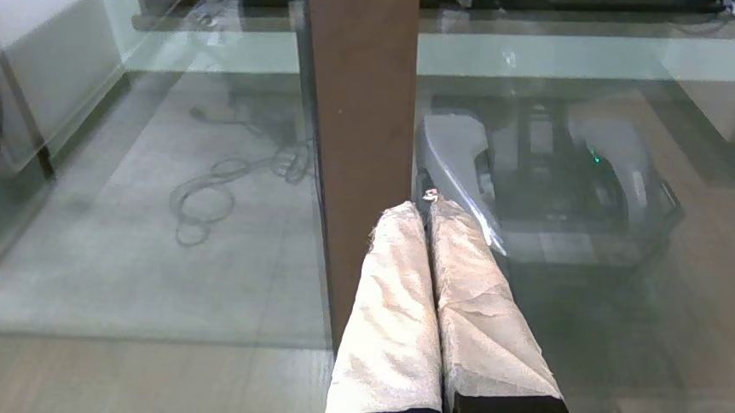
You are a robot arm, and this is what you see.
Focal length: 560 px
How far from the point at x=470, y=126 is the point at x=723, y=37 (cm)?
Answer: That's roughly 22.2 centimetres.
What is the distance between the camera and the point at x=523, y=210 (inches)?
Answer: It's roughly 23.2 inches from the lens.
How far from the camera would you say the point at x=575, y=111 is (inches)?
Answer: 20.5 inches or so.
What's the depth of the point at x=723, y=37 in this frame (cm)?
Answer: The point at x=723, y=37 sits about 47.1 centimetres away.
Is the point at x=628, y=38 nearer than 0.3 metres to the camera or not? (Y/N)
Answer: N
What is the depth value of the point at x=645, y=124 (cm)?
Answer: 52.5 centimetres from the camera.
